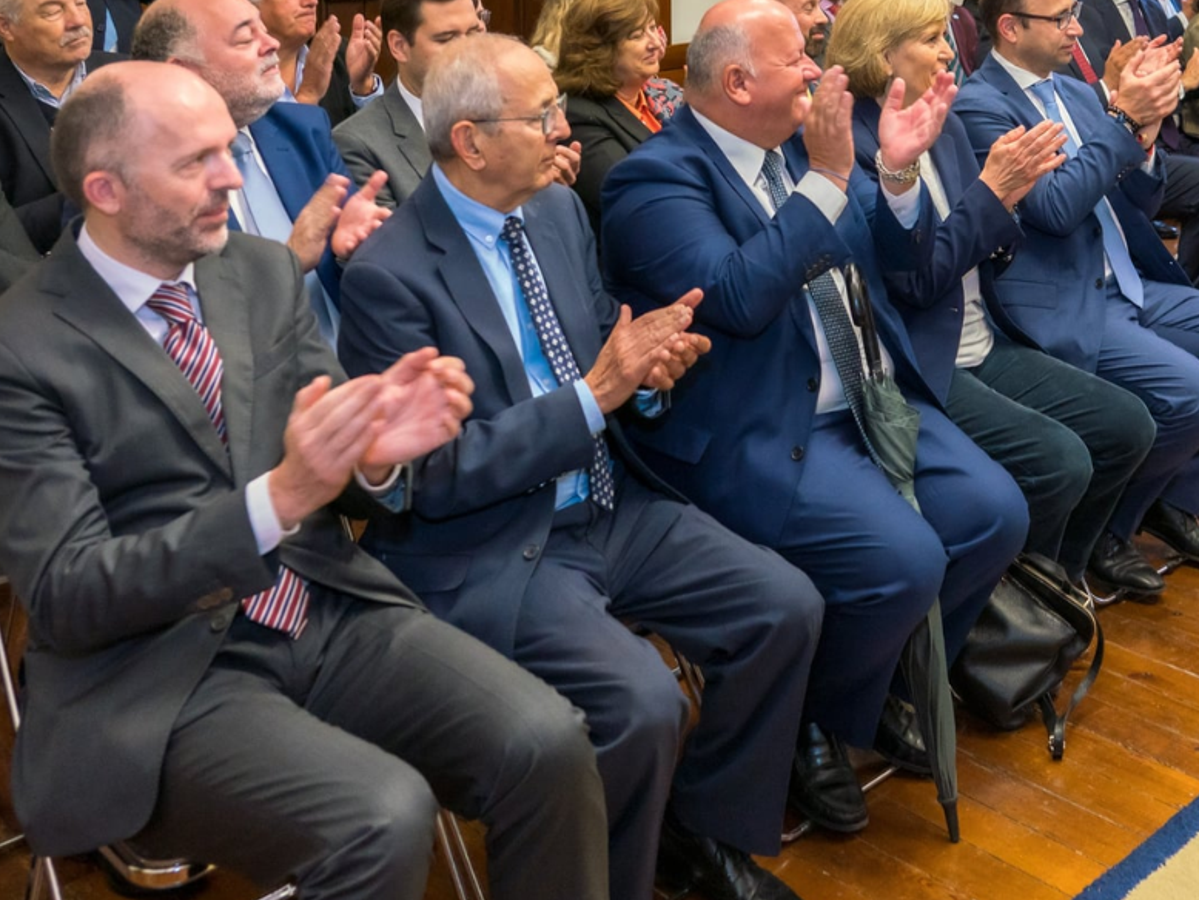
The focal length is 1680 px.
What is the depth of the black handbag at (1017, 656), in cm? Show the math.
Endpoints: (1060, 567), (980, 719)
Physical size ≈ 32.2 cm
Size in the image = √((1060 - 980)² + (719 - 567)²) = 172 px
Distance = focal length × physical size / size in the image = 1680 × 32.2 / 172 = 314.5 cm
